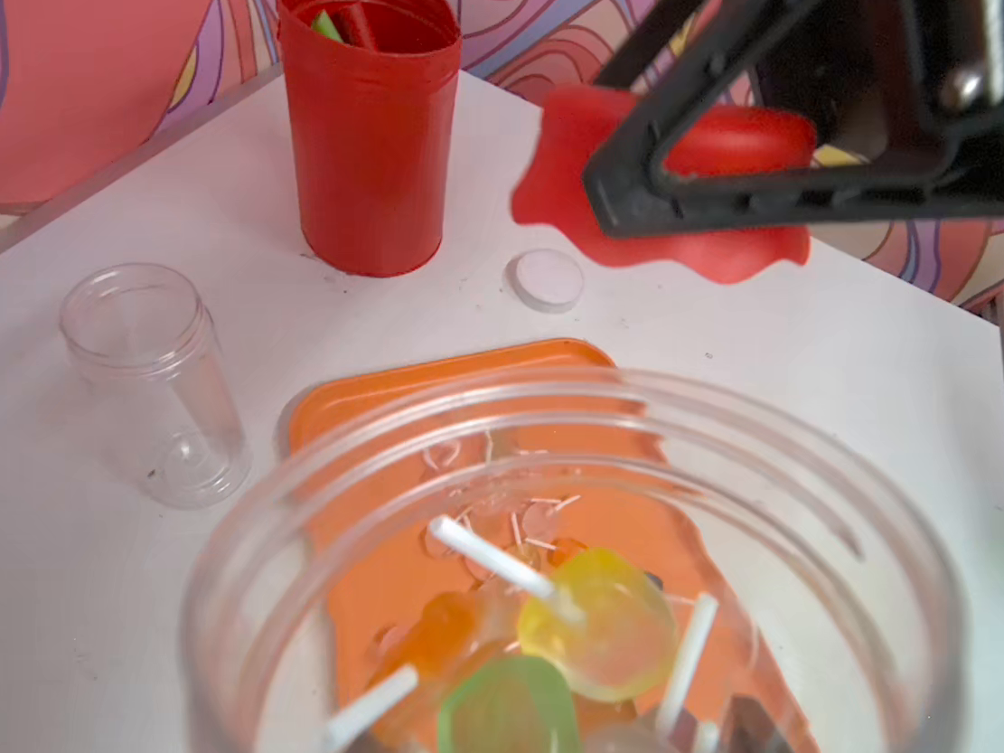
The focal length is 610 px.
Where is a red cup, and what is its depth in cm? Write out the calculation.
Pixel: (374, 87)
Edges: (291, 125), (452, 108)
Apparent span = √((452 - 291)² + (125 - 108)²) = 162 px
Real span ≈ 10.1 cm
Depth = focal length × real span / apparent span = 610 × 10.1 / 162 = 38.0 cm
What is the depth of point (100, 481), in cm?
32.8
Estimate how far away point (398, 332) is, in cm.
42.7
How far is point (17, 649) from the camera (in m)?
0.278
